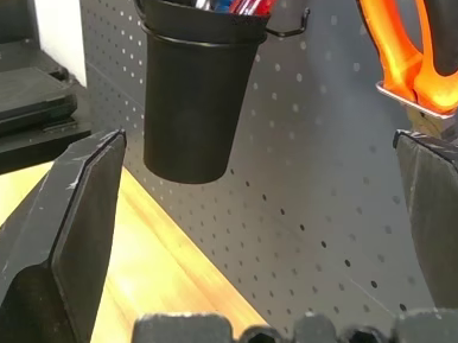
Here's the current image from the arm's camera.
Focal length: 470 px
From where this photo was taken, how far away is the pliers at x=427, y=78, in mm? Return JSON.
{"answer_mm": 220}
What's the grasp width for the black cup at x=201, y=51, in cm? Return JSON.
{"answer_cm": 6.4}
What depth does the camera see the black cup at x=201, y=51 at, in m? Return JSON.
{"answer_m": 0.281}
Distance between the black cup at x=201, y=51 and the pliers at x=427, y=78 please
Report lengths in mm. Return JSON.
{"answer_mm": 127}
